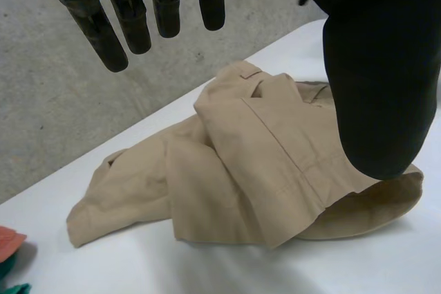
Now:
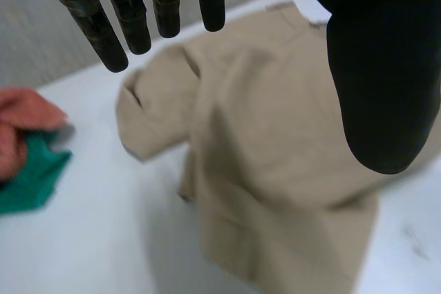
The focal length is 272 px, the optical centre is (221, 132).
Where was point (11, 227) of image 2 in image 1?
out of view
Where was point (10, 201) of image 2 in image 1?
out of view
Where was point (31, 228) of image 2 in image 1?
out of view
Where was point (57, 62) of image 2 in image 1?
[23, 171]
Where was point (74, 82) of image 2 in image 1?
[42, 189]
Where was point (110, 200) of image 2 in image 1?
out of view
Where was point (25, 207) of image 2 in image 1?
out of view
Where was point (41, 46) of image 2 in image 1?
[4, 157]
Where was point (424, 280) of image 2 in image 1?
out of view
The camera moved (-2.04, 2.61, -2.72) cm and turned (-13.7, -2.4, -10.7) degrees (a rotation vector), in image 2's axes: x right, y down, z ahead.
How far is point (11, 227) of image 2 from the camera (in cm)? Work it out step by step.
In image 1: out of view, so can't triangulate
Depth by eye ≈ 29.4 cm
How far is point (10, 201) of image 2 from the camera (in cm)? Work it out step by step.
In image 1: out of view, so can't triangulate
Depth by eye ≈ 31.2 cm
